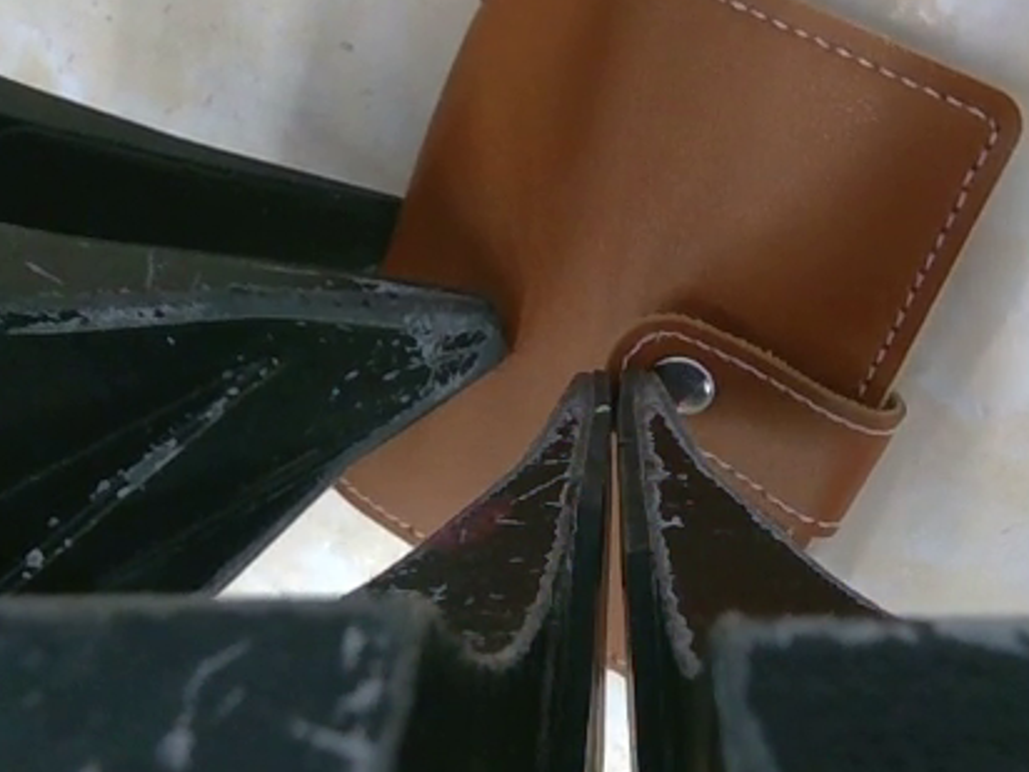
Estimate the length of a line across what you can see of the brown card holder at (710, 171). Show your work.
Physical span ≈ 8.0 cm
Edges: (409, 185), (890, 388)
Span in pixels = sqrt((890 - 409)^2 + (388 - 185)^2) = 522 px
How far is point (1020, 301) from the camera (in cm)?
15.2
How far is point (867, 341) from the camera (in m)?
0.15
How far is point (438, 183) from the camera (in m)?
0.17
